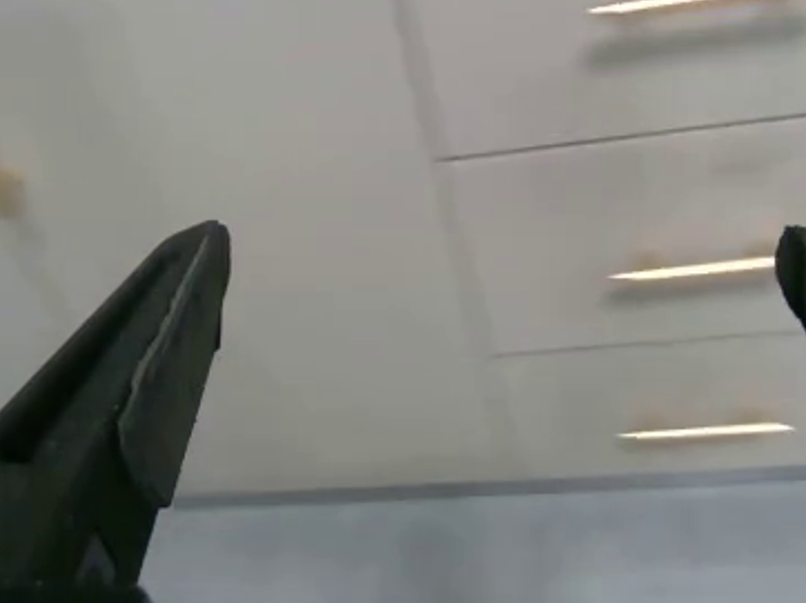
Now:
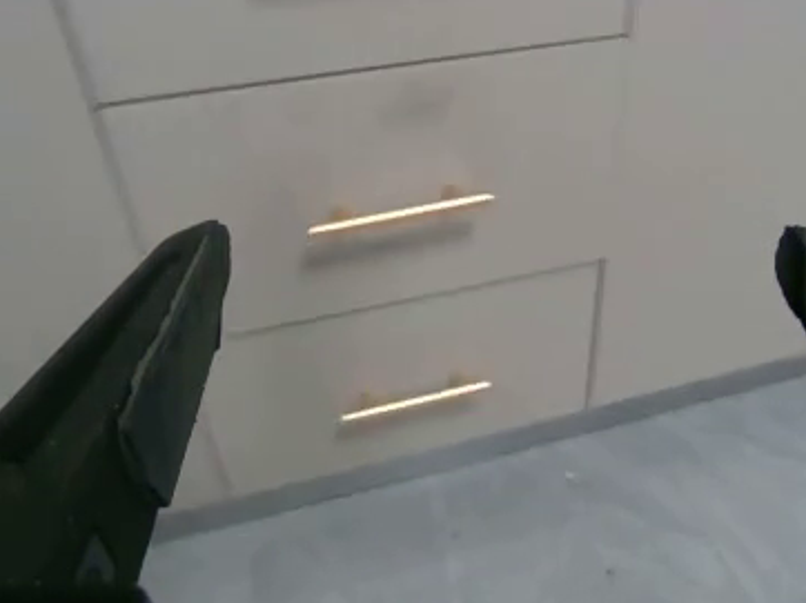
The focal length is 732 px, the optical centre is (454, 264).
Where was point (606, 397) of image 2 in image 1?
out of view
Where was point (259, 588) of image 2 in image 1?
[537, 566]
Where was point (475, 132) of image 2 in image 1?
[805, 189]
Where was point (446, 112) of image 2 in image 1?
[775, 170]
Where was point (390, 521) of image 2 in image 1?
[664, 531]
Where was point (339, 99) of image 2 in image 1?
[663, 158]
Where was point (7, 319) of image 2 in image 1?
[357, 322]
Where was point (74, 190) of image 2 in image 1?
[417, 229]
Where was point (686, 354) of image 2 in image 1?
out of view
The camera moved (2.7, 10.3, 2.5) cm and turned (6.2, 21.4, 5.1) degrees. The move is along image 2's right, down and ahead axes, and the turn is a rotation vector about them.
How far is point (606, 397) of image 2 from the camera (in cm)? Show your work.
Same point in image 1: out of view, so can't triangulate
Estimated depth ≈ 90.0 cm
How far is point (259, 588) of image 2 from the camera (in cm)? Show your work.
Same point in image 1: (537, 566)
Lens distortion: small
With the camera's turn undone = (537, 566) rotated by (-6.2, -21.4, -5.1) degrees = (289, 675)
Shift in y = 675 - 588 = 87 px
Pixels from centre = 675 - 264 = 411 px
Depth = (focal length * move down - pixels from centre * move ahead) / shift = (732 * 10.3 - 411 * 2.5) / 87 = (7539.6 - 1027.5) / 87 = 6512.1 / 87 = 74.9 cm
